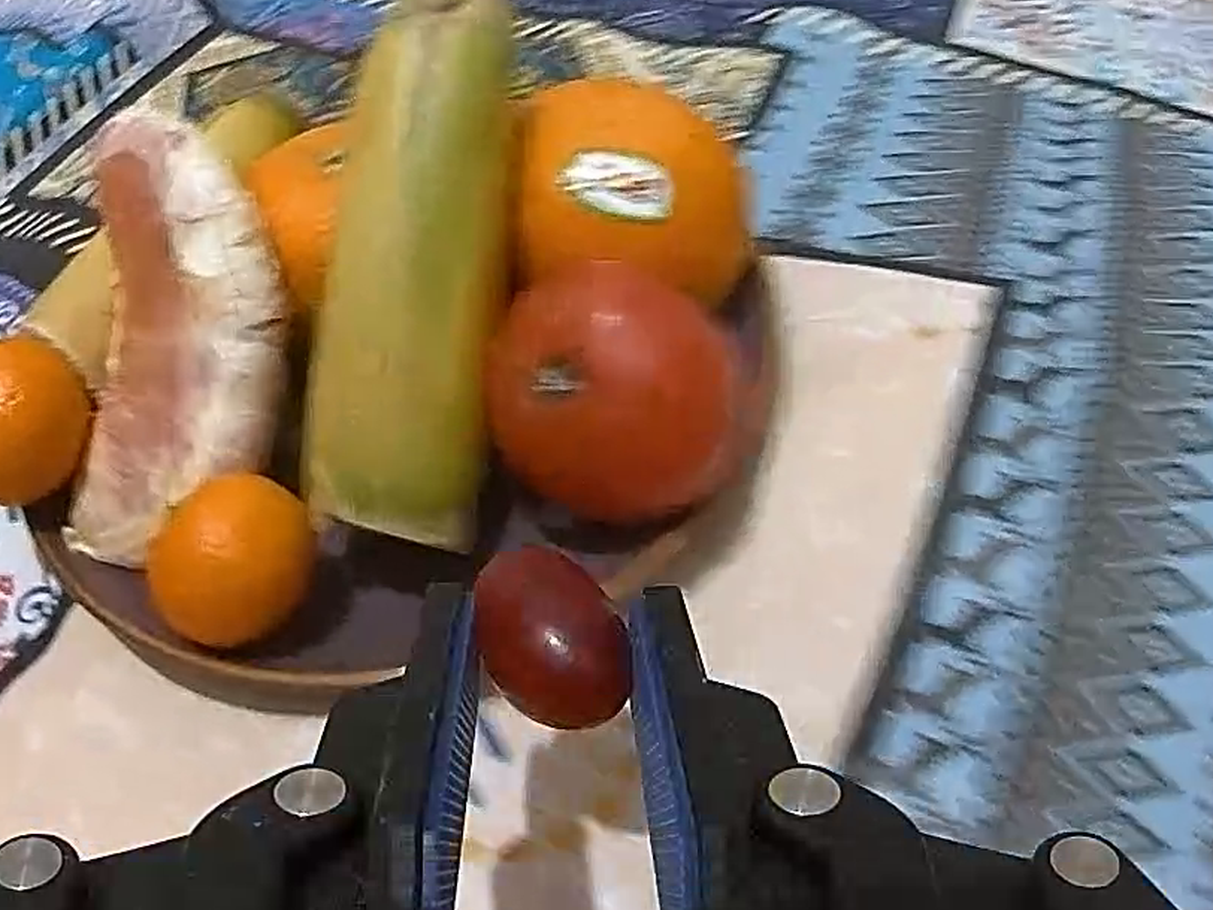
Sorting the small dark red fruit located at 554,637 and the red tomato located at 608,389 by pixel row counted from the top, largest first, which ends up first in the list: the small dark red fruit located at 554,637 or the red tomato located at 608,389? The small dark red fruit
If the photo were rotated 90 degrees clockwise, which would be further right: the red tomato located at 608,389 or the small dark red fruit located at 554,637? The red tomato
